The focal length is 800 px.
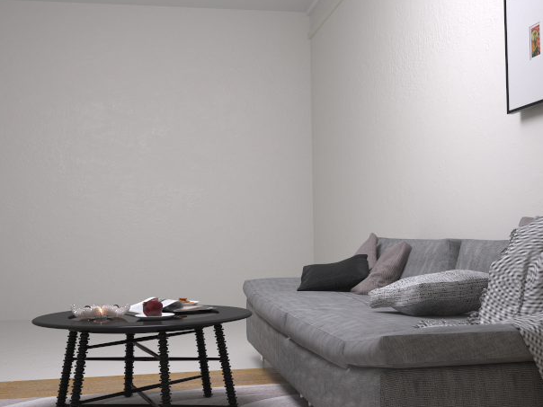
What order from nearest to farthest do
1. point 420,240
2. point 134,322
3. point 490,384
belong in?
point 490,384 < point 134,322 < point 420,240

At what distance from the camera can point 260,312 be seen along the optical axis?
4350 millimetres

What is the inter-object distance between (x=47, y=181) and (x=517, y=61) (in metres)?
5.63

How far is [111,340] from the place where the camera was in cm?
628

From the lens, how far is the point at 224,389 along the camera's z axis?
4.02 metres

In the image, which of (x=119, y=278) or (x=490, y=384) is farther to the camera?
(x=119, y=278)

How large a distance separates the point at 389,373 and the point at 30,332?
17.3 feet

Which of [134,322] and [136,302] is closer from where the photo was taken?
[134,322]

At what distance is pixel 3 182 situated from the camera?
808 centimetres

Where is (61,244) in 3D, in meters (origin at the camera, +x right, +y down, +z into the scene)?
(-2.11, 0.42, 8.14)

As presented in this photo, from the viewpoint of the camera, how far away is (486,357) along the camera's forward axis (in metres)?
2.22

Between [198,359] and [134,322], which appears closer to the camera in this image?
[134,322]

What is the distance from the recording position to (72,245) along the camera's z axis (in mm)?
8160

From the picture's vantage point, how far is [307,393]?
3.18 metres

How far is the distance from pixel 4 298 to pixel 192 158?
2330mm

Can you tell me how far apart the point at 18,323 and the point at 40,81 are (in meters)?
2.43

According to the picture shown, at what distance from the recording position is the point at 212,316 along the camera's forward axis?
3.36 meters

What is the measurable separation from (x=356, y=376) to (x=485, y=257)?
1223 millimetres

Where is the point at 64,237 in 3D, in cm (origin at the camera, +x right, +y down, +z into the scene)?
(-208, 34, 814)

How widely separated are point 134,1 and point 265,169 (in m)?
2.19

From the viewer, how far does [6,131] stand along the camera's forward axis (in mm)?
8105

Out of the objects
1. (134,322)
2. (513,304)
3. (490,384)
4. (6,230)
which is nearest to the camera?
(490,384)

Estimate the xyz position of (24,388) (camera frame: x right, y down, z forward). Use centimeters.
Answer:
(-129, 97, 425)
